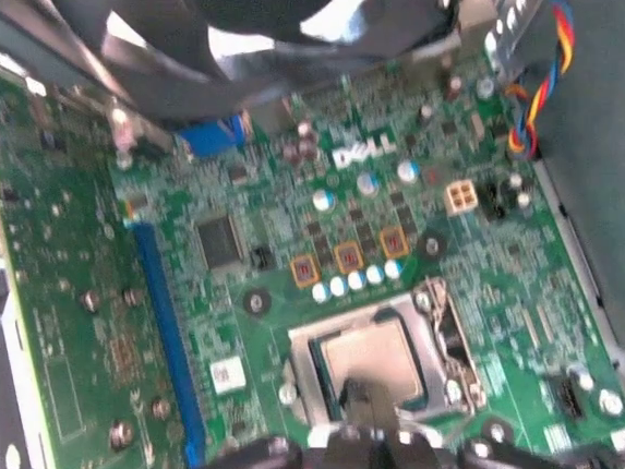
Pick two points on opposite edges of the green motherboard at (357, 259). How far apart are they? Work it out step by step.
Real span ~ 18.6 cm
Opposite edges: (15, 283), (563, 245)
Apparent span = sqrt((563 - 15)**2 + (283 - 245)**2) = 549 px
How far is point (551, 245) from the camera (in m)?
0.173
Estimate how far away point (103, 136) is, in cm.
17.6
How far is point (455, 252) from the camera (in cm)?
17.6
